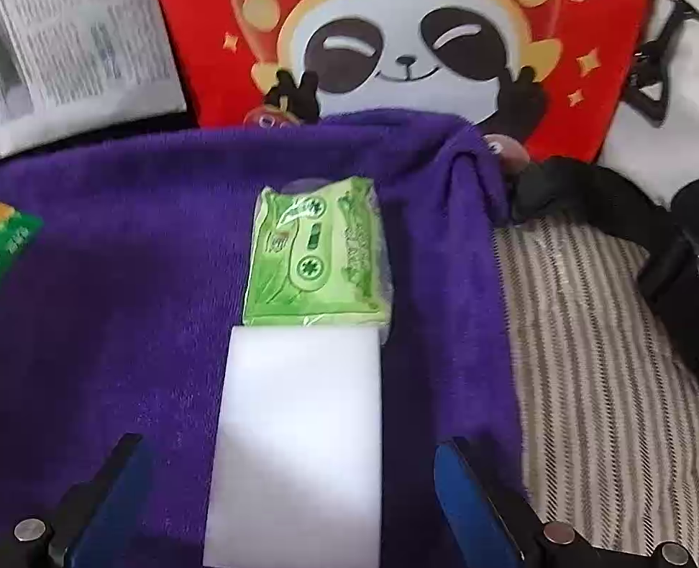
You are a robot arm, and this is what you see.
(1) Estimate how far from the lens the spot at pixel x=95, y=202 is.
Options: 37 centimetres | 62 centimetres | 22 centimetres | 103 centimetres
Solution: 22 centimetres
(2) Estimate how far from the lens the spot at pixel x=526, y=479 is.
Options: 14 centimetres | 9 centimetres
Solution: 14 centimetres
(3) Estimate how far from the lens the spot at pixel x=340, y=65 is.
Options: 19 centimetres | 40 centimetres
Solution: 19 centimetres
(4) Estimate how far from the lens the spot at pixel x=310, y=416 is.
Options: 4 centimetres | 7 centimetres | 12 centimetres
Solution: 12 centimetres
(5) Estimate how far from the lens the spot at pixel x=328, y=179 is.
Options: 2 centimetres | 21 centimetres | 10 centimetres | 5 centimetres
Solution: 21 centimetres
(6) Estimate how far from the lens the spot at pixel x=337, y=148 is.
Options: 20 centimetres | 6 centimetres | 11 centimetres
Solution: 20 centimetres
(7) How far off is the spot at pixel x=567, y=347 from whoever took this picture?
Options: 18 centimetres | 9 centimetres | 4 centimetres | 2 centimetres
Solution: 18 centimetres
